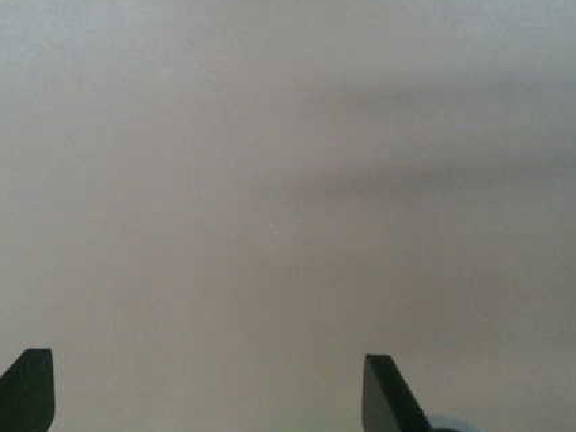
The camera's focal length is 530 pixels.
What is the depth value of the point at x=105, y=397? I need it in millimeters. 665
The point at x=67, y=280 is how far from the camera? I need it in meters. 0.610
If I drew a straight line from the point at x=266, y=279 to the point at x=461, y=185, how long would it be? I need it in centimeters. 25.0
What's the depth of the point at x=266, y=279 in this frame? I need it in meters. 0.634
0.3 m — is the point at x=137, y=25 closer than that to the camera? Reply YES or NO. NO
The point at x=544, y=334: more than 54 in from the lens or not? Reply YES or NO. NO
